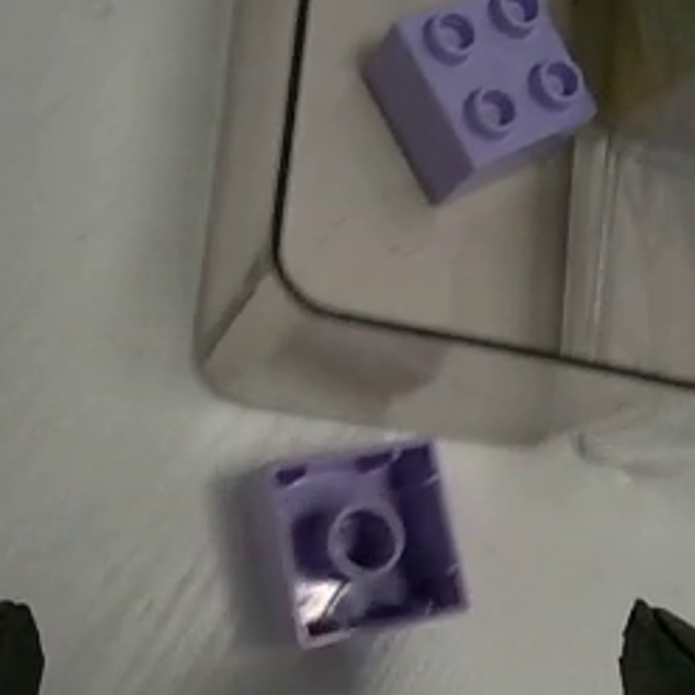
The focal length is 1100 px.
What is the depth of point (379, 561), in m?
0.190
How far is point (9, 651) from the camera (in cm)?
14.0
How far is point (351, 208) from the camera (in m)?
0.218
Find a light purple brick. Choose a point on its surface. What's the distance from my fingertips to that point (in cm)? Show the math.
Where the fingertips would meet: pixel (327, 632), depth ≈ 14.9 cm
Light purple brick: pixel (475, 79), depth ≈ 20.7 cm
Forward = object depth − fingertip depth = 20.7 − 14.9 = 5.8 cm
Right of the fingertips ≈ 2.5 cm
Down from the fingertips ≈ -9.8 cm
Total distance = √(forward² + right² + down²) = √(5.8² + 2.5² + (-9.8)²) = 11.7 cm
